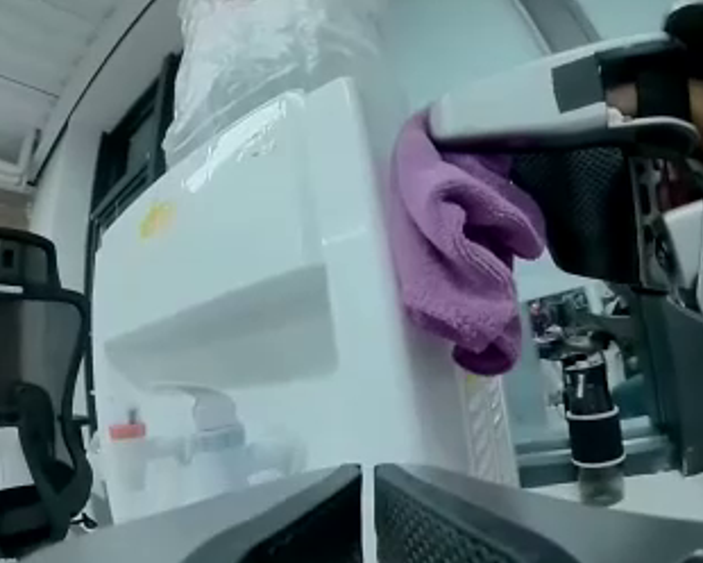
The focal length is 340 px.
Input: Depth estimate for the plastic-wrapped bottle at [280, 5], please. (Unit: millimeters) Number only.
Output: 281
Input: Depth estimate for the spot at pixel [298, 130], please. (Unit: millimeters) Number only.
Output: 162
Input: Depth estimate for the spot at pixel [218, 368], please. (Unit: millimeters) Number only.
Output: 214
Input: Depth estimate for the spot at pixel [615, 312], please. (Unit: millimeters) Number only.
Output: 636
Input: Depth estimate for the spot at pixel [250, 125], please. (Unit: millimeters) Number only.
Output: 180
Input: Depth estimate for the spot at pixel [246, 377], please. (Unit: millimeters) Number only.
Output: 200
